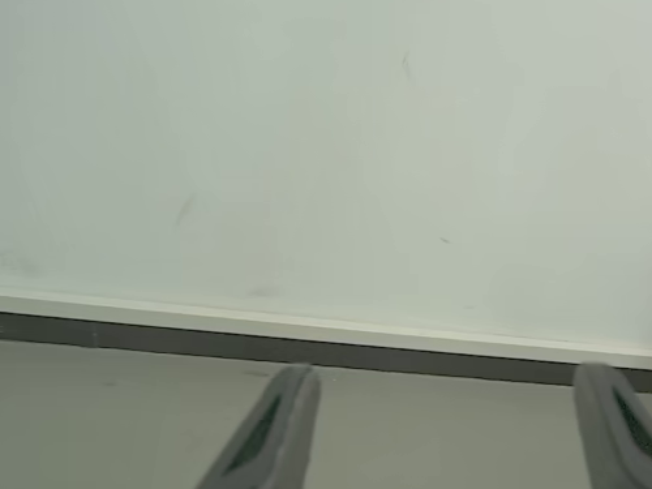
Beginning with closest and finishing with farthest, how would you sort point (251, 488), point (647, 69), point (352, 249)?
point (251, 488) → point (647, 69) → point (352, 249)

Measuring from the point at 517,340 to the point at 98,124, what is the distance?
0.523 meters

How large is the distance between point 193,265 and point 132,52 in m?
0.227

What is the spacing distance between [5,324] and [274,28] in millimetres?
458

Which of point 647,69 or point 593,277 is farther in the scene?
point 593,277

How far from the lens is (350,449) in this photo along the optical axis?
2.280 feet

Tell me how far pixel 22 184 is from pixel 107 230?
0.088m

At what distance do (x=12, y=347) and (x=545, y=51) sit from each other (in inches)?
26.30

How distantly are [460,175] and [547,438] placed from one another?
33.6cm

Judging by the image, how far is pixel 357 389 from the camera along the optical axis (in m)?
0.779

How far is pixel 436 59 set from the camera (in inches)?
24.40

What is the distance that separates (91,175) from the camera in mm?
694

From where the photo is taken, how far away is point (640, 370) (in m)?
0.794

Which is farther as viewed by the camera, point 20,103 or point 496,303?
point 496,303

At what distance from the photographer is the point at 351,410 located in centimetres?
74.5

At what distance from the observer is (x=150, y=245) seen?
73.3 centimetres

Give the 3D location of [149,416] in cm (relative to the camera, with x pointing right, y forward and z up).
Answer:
(-19.1, 71.2, -18.8)

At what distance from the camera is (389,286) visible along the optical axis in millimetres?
751

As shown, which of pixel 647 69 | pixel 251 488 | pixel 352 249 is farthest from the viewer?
pixel 352 249

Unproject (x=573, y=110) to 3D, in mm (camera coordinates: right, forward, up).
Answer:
(249, 637, 137)

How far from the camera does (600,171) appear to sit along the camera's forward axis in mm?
668

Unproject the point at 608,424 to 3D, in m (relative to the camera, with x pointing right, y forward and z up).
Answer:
(0.039, 0.081, -0.025)

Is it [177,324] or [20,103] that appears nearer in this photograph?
[20,103]
